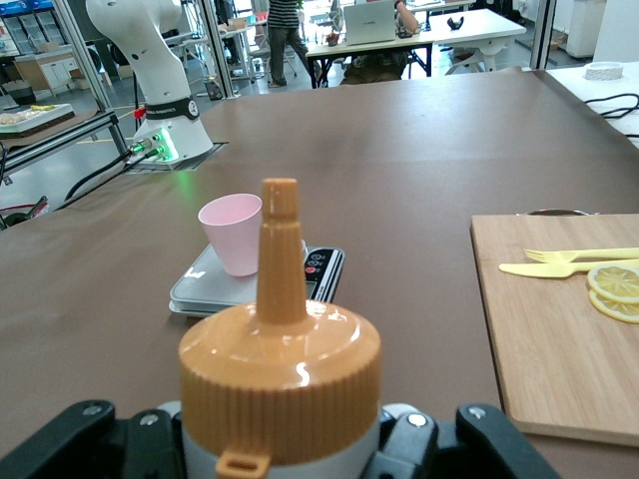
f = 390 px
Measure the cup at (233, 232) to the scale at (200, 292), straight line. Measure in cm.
approx. 9.6cm
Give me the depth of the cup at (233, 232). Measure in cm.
approx. 43.5cm
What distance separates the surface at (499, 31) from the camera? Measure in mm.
approx. 2325mm
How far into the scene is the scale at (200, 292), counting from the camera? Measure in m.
approx. 0.471m
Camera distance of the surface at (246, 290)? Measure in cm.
approx. 46.2cm
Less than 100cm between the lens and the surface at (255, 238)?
yes
